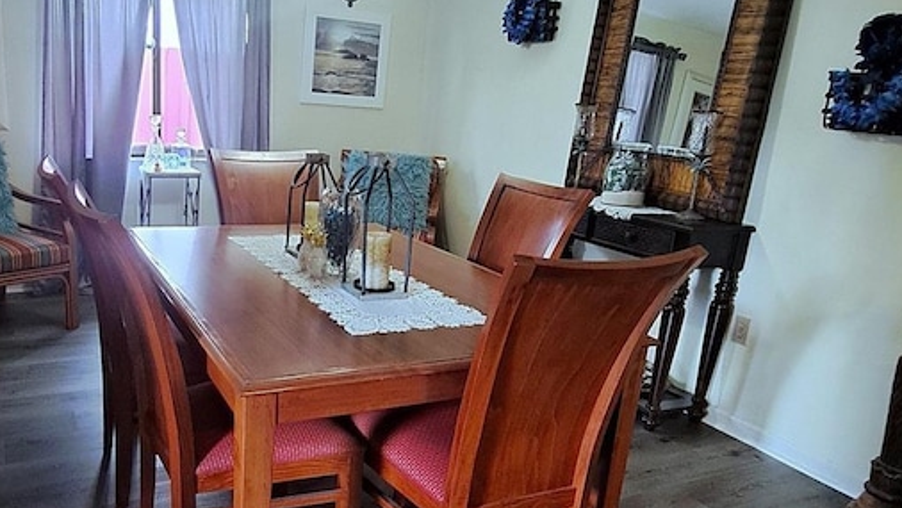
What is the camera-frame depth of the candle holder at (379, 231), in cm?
206.6
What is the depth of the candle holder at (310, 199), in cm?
245.3
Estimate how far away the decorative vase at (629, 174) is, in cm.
360.9
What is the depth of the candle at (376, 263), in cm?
203.9
